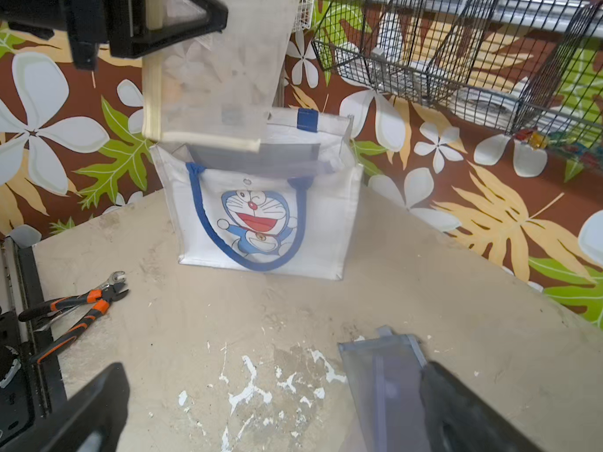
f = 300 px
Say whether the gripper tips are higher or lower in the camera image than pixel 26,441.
Higher
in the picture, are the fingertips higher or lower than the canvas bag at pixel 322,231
Lower
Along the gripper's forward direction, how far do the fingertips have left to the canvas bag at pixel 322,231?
36.2 centimeters
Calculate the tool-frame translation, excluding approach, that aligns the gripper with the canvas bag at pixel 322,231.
Right by 8.0 centimeters; down by 15.8 centimeters
